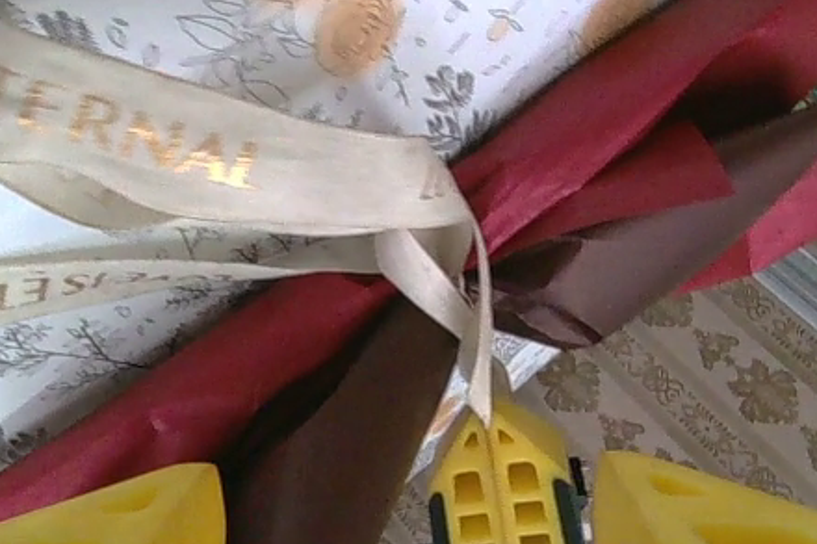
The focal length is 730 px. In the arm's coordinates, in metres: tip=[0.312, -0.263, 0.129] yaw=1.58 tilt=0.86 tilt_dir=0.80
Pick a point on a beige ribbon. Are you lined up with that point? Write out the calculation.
Beige ribbon: pixel (158, 151)
Where the gripper would land if lowered straight down: (113, 137)
Error right in the picture: about 0.005 m
Error up in the picture: about -0.004 m
Picture right, in the arm's axes = (cos(yaw), sin(yaw)) = (cos(1.58), sin(1.58)) = (-0.009, 1.000)
Picture up, in the arm's axes = (-sin(yaw), cos(yaw)) = (-1.000, -0.009)
Move = error right * picture right + error up * picture up = 0.005 * (-0.009, 1.000) + (-0.004) * (-1.000, -0.009) = (0.004, 0.005) m
New position = tip + move = (0.312, -0.263) + (0.004, 0.005) = (0.316, -0.258) m
Distance to move = sqrt(0.004^2 + 0.005^2) = 0.006 m
Lined up (within 0.02 m)? 0.006 < 0.02, so yes
